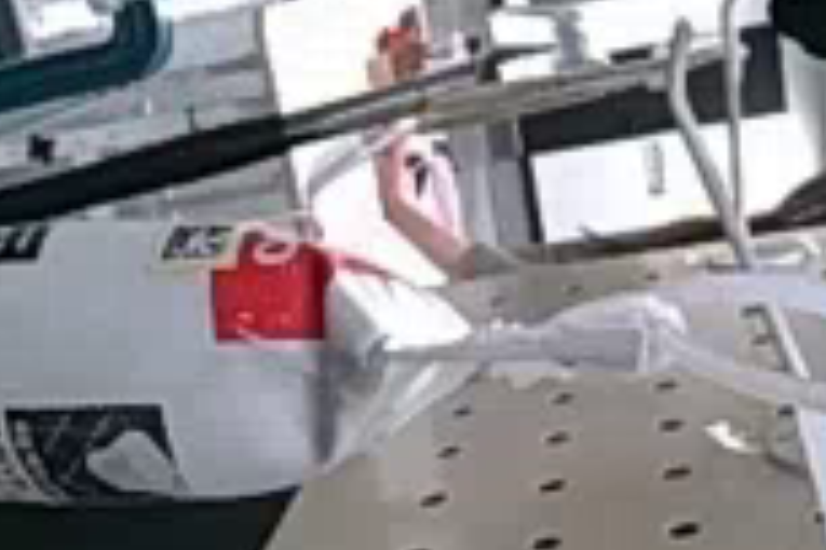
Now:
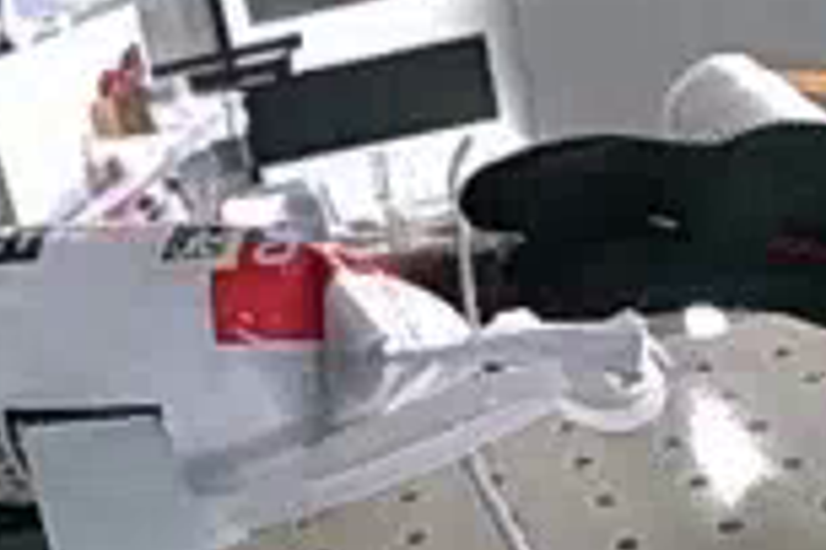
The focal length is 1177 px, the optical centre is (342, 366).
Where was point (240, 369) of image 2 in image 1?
moved
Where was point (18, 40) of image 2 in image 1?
out of view
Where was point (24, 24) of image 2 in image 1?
out of view
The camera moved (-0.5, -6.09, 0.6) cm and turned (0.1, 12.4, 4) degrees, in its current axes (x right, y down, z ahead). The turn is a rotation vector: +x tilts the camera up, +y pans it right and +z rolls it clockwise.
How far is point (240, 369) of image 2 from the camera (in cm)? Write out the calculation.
Same point in image 1: it moved, so can't triangulate
Estimated depth ≈ 9.7 cm
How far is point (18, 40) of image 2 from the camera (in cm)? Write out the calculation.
Same point in image 1: out of view, so can't triangulate
Estimated depth ≈ 146.4 cm
